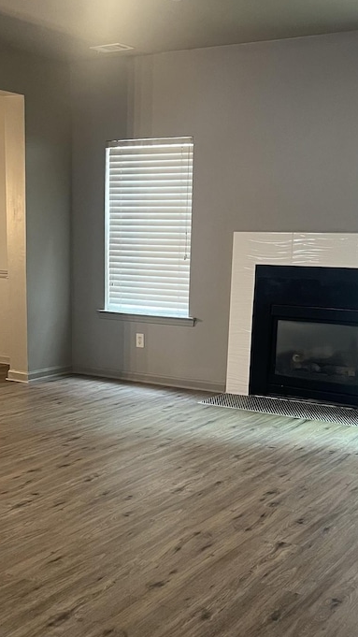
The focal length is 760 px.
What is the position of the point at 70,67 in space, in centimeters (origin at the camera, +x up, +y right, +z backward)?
(220, -97, -700)

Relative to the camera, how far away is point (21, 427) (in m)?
5.10

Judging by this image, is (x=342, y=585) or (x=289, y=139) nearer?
(x=342, y=585)

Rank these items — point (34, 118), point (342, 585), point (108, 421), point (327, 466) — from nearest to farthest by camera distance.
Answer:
1. point (342, 585)
2. point (327, 466)
3. point (108, 421)
4. point (34, 118)

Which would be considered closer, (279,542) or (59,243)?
(279,542)

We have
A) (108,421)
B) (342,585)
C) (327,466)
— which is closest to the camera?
(342,585)

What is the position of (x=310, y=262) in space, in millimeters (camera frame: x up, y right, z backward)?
(416, 997, -5914)

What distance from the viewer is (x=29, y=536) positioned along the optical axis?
3212mm

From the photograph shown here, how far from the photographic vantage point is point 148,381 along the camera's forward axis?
6802mm

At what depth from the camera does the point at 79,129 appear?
23.1 feet

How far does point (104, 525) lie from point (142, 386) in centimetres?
330

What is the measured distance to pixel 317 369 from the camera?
5.95m

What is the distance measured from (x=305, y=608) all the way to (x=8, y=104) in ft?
17.3

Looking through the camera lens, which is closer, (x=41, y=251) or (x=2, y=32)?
(x=2, y=32)

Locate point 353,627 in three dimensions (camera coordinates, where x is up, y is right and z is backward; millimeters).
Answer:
(-1051, 599, -2533)

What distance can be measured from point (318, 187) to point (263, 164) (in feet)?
1.65

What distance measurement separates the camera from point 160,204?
6.63 meters

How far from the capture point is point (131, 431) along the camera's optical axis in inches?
199

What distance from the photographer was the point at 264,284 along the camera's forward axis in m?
6.13

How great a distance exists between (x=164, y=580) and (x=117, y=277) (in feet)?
14.3

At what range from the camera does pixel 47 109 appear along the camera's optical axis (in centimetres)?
679

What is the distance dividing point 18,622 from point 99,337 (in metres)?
4.67

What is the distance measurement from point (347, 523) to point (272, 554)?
1.83ft
